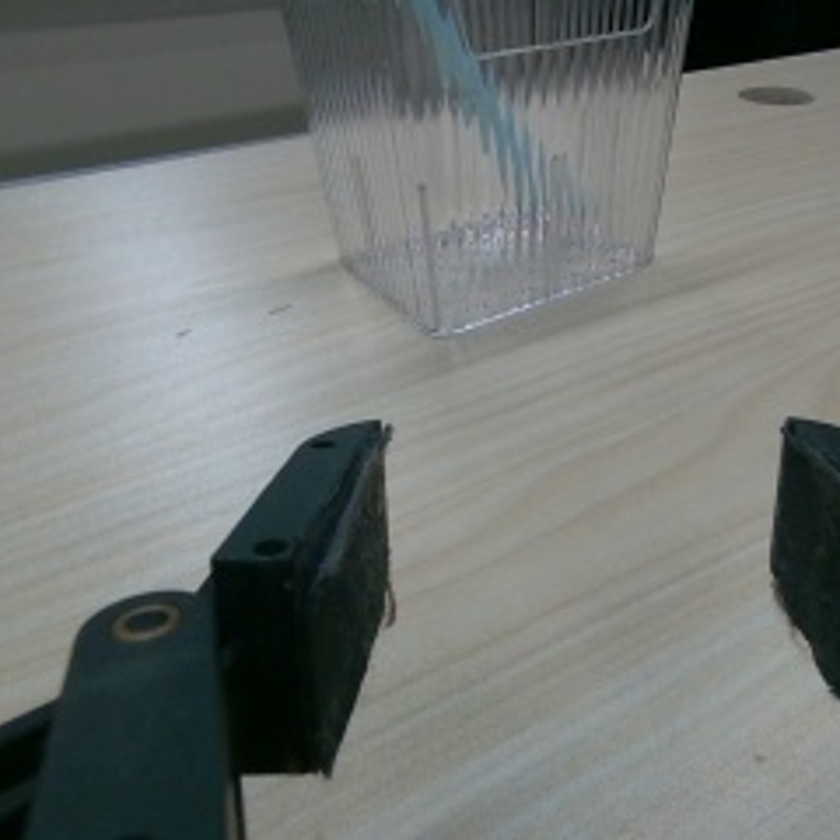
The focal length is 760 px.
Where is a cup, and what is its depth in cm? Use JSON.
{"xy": [491, 148], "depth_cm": 22.3}
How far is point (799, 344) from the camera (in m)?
0.246
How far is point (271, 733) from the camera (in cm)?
7.1
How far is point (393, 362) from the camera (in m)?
0.239
